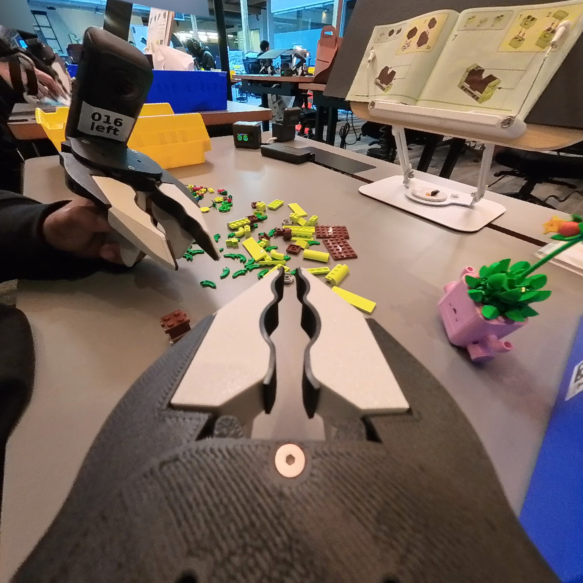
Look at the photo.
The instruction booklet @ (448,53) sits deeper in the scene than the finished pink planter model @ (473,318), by 5.1 inches.
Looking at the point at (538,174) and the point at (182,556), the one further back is the point at (538,174).
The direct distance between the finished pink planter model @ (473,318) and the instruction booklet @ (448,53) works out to 14.2 inches.
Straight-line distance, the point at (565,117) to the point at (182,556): 16.9 inches.
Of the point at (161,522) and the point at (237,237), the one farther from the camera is the point at (237,237).
